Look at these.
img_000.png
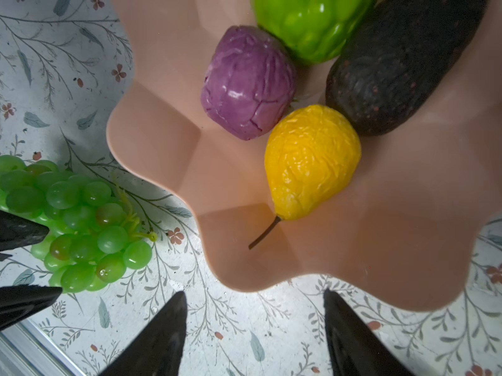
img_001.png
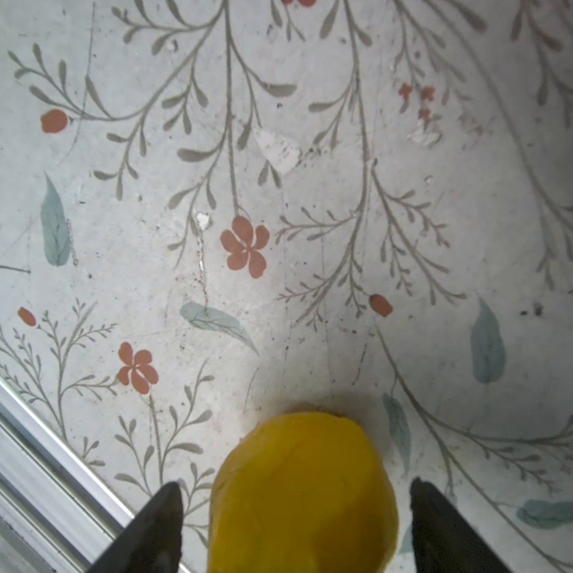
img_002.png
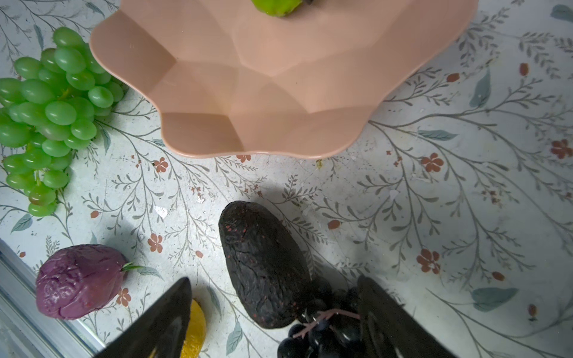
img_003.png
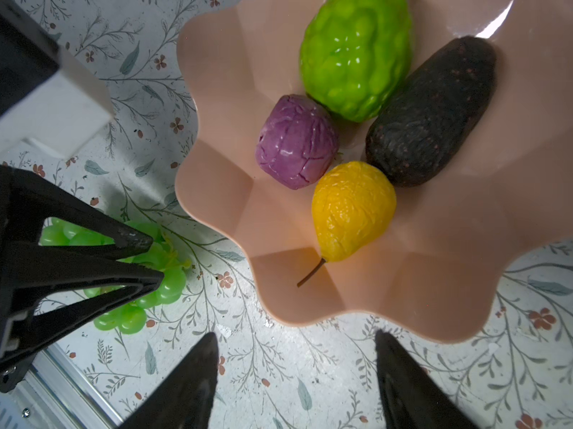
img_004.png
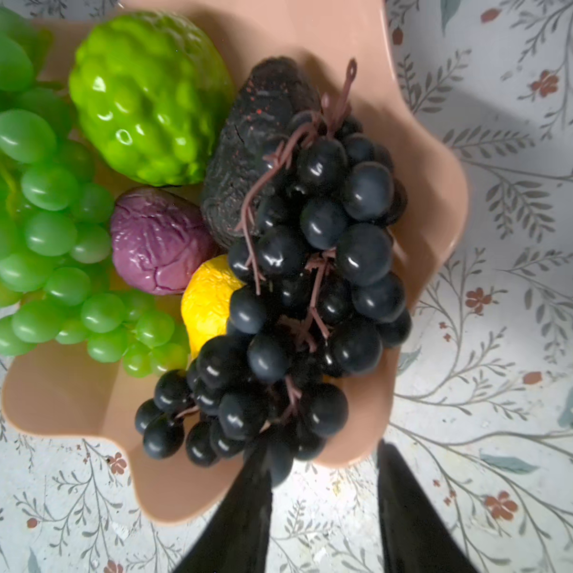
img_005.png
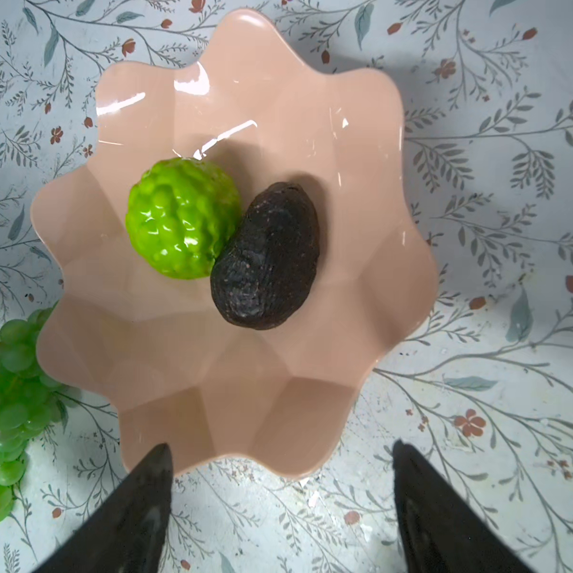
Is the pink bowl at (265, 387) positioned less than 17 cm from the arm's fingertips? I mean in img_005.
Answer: yes
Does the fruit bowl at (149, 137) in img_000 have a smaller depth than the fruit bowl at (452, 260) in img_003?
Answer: yes
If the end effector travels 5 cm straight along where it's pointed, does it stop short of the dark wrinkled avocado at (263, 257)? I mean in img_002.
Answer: no
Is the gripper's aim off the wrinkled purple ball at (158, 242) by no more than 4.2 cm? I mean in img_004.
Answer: no
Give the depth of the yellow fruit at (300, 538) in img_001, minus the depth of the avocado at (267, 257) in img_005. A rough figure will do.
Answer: -10 cm
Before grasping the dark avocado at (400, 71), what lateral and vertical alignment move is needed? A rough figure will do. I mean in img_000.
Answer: right 7 cm; up 9 cm
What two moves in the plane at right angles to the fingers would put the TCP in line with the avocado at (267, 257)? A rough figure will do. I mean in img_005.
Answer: left 1 cm; up 2 cm
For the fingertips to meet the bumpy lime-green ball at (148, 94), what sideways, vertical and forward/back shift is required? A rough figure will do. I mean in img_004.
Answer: left 7 cm; up 9 cm; forward 9 cm
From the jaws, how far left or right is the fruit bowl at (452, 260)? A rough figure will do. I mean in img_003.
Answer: right 10 cm
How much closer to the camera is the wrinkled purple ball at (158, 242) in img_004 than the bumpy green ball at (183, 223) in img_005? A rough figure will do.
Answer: 3 cm
